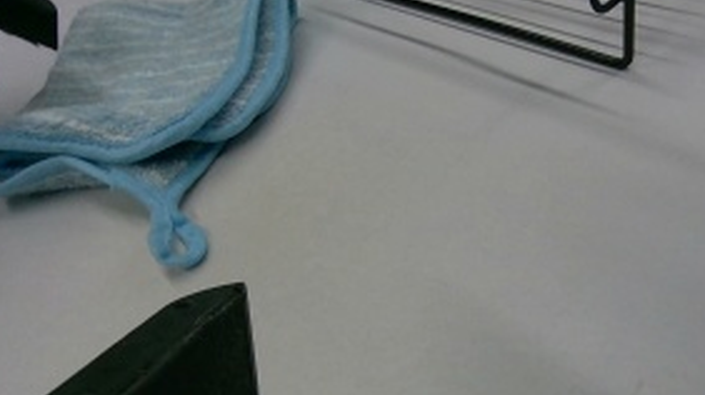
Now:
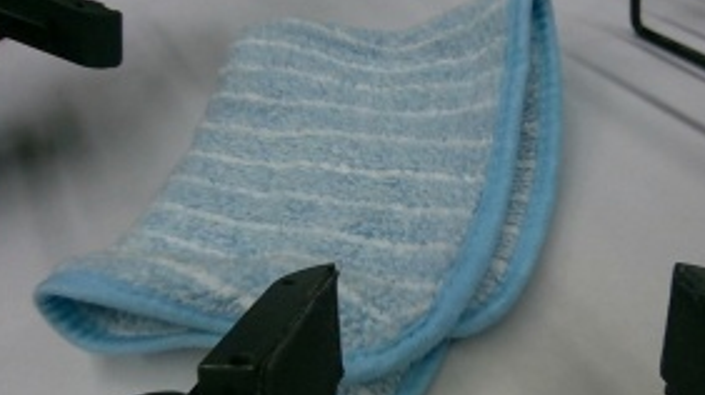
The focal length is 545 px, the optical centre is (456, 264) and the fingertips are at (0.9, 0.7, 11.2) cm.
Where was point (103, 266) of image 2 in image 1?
out of view
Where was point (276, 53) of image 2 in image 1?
[106, 19]
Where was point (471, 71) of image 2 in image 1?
[232, 10]
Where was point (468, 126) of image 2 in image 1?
[227, 35]
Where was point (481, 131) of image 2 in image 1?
[232, 35]
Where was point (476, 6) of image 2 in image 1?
out of view
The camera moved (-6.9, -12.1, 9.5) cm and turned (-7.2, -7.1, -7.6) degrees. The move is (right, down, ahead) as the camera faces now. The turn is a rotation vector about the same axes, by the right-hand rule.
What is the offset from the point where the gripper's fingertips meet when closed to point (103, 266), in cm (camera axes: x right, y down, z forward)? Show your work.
Same point in image 1: out of view, so can't triangulate
Estimated depth ≈ 17.3 cm
Right of the camera = (x - centre x) * depth / focal length = (103 - 456) * 17.3 / 545 = -11.2 cm
Down from the camera = (y - centre y) * depth / focal length = (266 - 264) * 17.3 / 545 = 0.1 cm
Offset = (right, down, depth) - fingertips = (-11.2, 0.1, 17.3) - (0.9, 0.7, 11.2) = (-12.1, -0.6, 6.1) cm
Between the fingers? no
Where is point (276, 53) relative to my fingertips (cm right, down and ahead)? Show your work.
Same point in image 1: (106, 19)
Lens distortion: small
With the camera's turn undone = (106, 19) rotated by (7.2, 7.1, 7.6) degrees = (213, -90)
Disparity in y = -90 - 53 = -143 px
Pixels from centre = -90 - 264 = -354 px
Depth = (focal length * move down - pixels from centre * move ahead) / disparity = (545 * (-12.1) - (-354) * 9.5) / (-143) = (-6594.5 - (-3363)) / (-143) = -3231.5 / (-143) = 22.6 cm
Right of the camera = (x - centre x) * depth / focal length = (276 - 456) * 22.6 / 545 = -7.5 cm
Down from the camera = (y - centre y) * depth / focal length = (53 - 264) * 22.6 / 545 = -8.7 cm
Offset = (right, down, depth) - fingertips = (-7.5, -8.7, 22.6) - (0.9, 0.7, 11.2) = (-8.4, -9.4, 11.4) cm
Between the fingers? no
